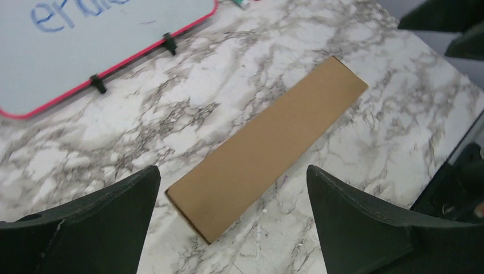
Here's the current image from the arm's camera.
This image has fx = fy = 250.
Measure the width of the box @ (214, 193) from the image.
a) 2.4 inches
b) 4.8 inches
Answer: a
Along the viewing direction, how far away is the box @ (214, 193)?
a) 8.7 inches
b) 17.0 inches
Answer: a
